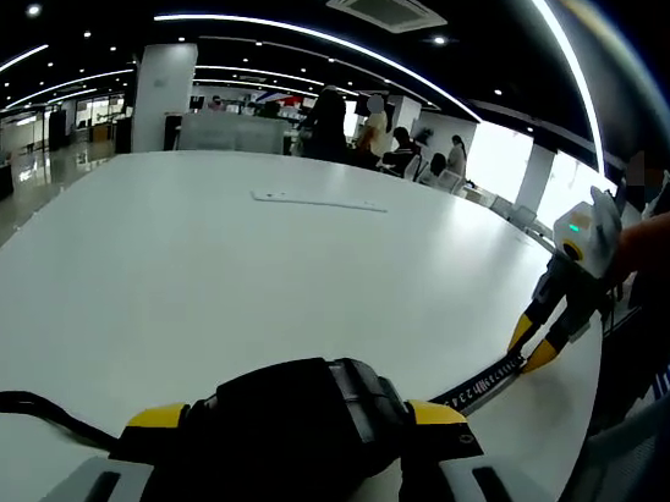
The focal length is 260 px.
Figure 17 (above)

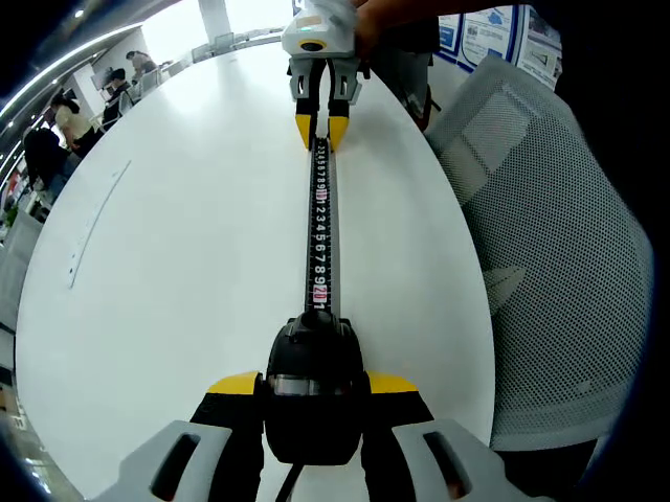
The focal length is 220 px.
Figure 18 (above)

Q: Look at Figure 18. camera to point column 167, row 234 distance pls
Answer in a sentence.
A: Along the camera's viewing axis, point column 167, row 234 is 0.7 feet out.
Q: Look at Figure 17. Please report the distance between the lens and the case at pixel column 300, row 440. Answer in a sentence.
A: Relative to the camera, the case at pixel column 300, row 440 sits at a depth of 0.2 feet.
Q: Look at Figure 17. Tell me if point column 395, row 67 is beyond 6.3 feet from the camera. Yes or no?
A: yes
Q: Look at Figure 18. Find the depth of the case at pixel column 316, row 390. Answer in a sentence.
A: Looking through the camera, the case at pixel column 316, row 390 is about 0.3 feet away.
